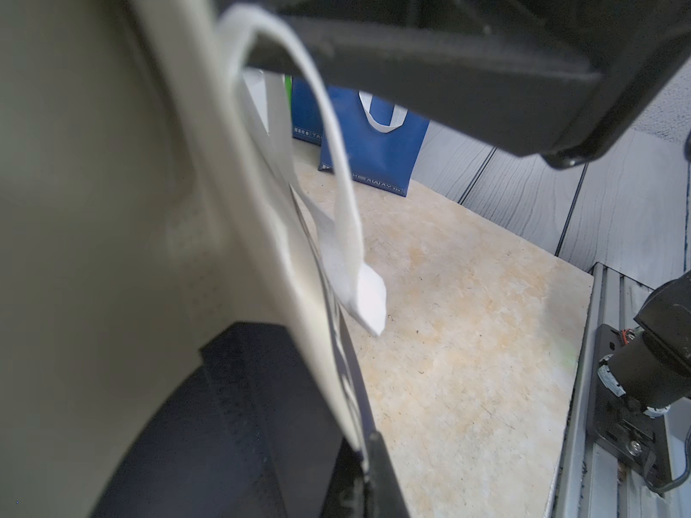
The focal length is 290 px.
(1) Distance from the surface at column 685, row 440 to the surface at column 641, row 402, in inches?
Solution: Just about 2.5 in.
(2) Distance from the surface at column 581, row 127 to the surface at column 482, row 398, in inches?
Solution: Just about 11.7 in.
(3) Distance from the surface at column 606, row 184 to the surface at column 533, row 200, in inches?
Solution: Just about 4.6 in.
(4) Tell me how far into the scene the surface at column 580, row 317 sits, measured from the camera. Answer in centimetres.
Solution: Estimated at 43.0 cm.
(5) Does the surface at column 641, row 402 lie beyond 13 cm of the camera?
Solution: Yes
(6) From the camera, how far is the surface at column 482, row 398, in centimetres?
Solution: I'd estimate 29.3 cm.
